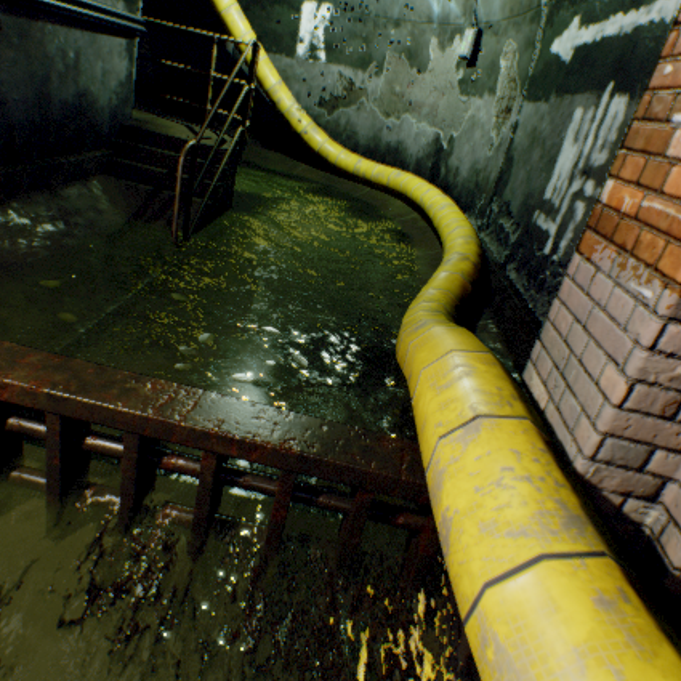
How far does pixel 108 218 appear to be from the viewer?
5.12 m

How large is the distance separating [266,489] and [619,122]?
318cm

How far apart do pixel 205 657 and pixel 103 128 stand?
5678mm

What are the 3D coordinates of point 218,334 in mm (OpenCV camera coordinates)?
(-970, -56, 4071)

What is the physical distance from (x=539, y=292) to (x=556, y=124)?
1.64 metres

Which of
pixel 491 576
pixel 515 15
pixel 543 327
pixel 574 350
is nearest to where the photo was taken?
pixel 491 576

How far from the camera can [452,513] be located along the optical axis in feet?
4.67

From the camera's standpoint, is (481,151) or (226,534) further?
(481,151)

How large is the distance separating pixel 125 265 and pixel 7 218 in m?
0.95

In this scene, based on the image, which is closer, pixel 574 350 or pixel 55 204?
pixel 574 350

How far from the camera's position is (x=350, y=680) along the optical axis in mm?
1808

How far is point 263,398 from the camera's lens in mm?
3433

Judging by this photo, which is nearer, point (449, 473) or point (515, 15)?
point (449, 473)

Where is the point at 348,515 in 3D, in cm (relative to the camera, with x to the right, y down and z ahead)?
(3, 70, 208)

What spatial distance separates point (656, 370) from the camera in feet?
4.60

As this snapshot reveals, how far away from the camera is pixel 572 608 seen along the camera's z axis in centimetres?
106

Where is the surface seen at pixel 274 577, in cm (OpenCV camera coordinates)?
(-29, 102, 226)

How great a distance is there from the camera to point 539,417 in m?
1.78

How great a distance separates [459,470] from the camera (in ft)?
4.88

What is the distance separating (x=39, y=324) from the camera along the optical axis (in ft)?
11.0

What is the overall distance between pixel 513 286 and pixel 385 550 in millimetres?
3007

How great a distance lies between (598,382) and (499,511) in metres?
0.55

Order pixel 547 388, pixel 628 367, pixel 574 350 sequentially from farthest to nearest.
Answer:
pixel 547 388 > pixel 574 350 > pixel 628 367
